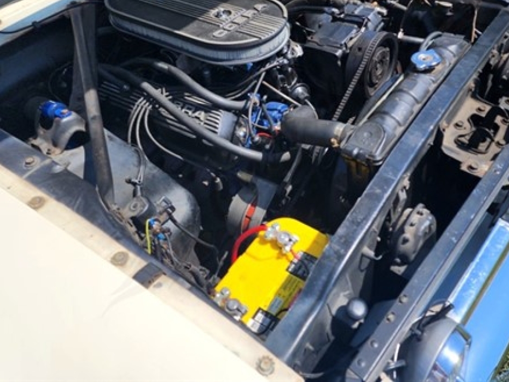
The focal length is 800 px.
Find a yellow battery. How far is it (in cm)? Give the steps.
Pixel: (270, 274)
Opposite edges: (237, 316), (308, 226)
Size in pixels = sqrt((308 - 237)**2 + (316 - 226)**2) = 115 px
True size ~ 21.4 cm
Depth = focal length * true size / size in pixels = 800 * 21.4 / 115 = 148.9 cm
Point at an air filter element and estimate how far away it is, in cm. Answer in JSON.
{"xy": [200, 18], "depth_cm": 181.4}
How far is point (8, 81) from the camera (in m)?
1.868
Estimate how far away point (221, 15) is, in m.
1.823
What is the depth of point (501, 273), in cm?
156.9
